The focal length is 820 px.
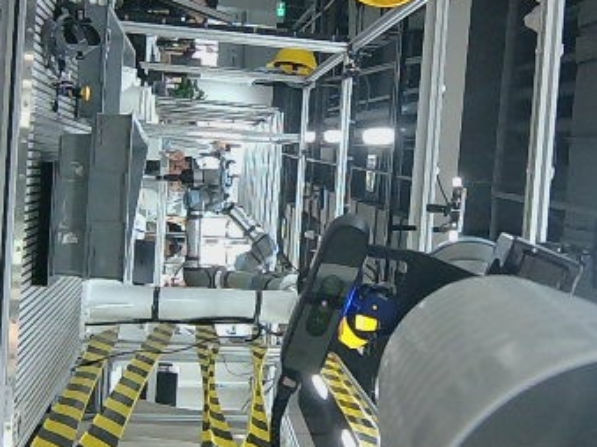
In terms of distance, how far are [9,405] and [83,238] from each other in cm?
44.7

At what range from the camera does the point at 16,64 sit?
172.0 centimetres

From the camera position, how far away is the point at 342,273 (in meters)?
0.390

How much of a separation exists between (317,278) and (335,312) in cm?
1.8

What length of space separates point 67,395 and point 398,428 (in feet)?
7.444

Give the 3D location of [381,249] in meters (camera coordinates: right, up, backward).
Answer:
(0.040, -0.012, -0.398)

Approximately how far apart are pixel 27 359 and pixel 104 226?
366 millimetres

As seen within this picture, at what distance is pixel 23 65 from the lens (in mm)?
1731

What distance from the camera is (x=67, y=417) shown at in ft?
6.980

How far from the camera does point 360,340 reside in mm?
380

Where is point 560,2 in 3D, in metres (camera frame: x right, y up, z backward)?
(0.415, 0.350, -1.273)

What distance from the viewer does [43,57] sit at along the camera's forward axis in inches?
72.86

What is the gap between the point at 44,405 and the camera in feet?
7.456

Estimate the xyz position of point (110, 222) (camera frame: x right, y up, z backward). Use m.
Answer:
(-0.470, 0.003, -2.057)

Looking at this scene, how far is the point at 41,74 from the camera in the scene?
6.075 ft

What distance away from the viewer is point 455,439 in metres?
0.125

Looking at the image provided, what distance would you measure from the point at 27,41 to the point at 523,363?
1.768 m
